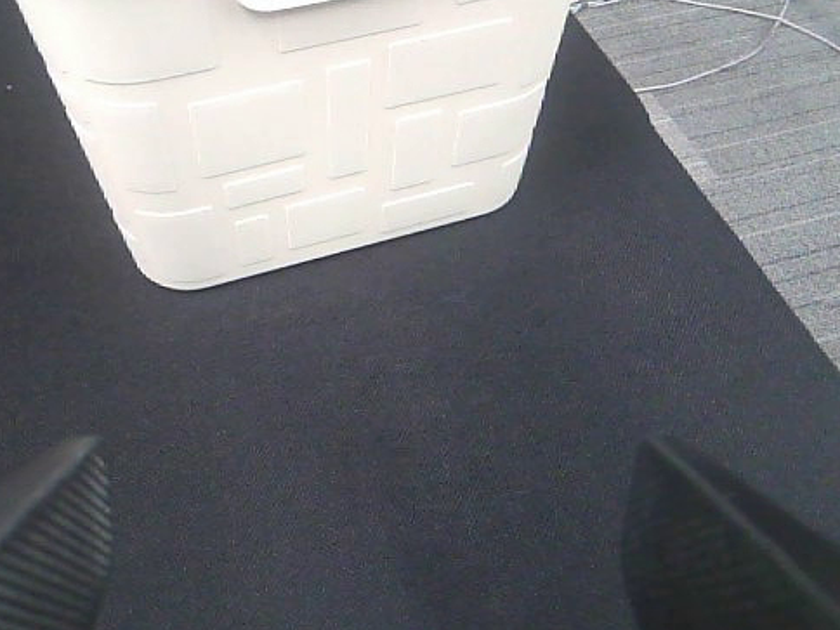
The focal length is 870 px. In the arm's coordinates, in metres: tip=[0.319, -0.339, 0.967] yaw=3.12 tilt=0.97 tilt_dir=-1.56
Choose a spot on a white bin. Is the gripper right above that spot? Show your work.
White bin: pixel (301, 73)
Going straight down, the gripper lands: below the picture
Gap right in the picture ≈ -0.028 m
Gap up in the picture ≈ 0.217 m
Picture right, in the arm's axes = (cos(yaw), sin(yaw)) = (cos(3.12), sin(3.12)) = (-1.000, 0.022)
Picture up, in the arm's axes = (-sin(yaw), cos(yaw)) = (-0.022, -1.000)
Move = gap right × picture right + gap up × picture up = -0.028 × (-1.000, 0.022) + 0.217 × (-0.022, -1.000) = (0.023, -0.218) m
New position = tip + move = (0.319, -0.339) + (0.023, -0.218) = (0.342, -0.557) m
Distance to move = √(0.023² + (-0.218)²) = 0.219 m
Lined up (within 0.02 m)? 0.219 ≥ 0.02, so no
